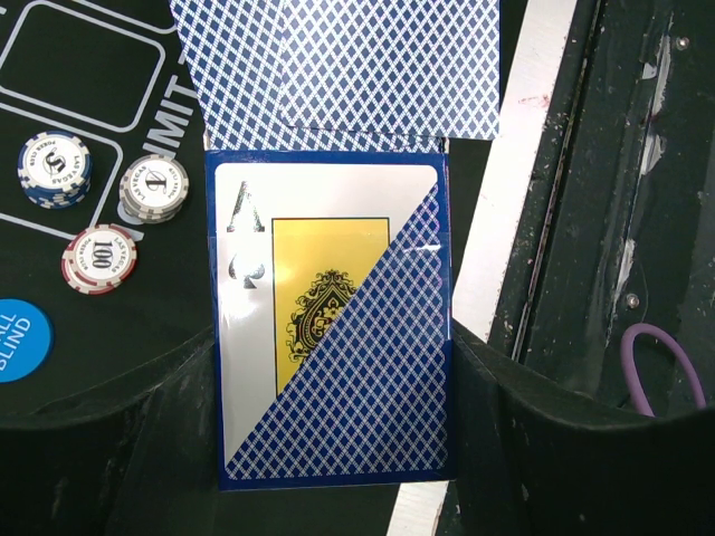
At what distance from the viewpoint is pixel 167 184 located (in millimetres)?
283

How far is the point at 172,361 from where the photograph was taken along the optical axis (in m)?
0.099

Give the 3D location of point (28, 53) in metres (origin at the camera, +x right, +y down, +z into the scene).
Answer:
(-0.223, -0.148, 0.291)

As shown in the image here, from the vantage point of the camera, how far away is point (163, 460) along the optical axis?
0.083 metres

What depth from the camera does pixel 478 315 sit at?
0.322 metres

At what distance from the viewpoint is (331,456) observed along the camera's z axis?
119mm

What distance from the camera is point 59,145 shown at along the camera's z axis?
26.8 cm

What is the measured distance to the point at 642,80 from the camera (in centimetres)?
37.7

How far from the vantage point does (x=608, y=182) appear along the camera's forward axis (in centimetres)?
35.8

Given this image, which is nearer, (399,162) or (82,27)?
(399,162)

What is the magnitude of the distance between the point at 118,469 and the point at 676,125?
0.465m

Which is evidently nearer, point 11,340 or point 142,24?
point 11,340

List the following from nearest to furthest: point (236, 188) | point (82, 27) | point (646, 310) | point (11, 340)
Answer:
point (236, 188)
point (11, 340)
point (82, 27)
point (646, 310)

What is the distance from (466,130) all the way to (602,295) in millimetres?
277

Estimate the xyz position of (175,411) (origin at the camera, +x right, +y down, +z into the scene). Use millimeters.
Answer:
(-38, 29, 90)

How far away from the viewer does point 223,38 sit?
0.116m

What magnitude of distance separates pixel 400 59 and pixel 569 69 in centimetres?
31.8

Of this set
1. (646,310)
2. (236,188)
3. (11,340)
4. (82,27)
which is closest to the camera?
(236,188)

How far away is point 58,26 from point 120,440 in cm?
34.6

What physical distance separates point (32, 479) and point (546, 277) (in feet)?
1.127

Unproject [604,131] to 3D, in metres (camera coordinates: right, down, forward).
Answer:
(0.206, -0.120, 0.365)

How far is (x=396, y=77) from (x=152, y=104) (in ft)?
0.807

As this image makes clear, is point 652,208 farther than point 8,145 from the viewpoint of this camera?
Yes
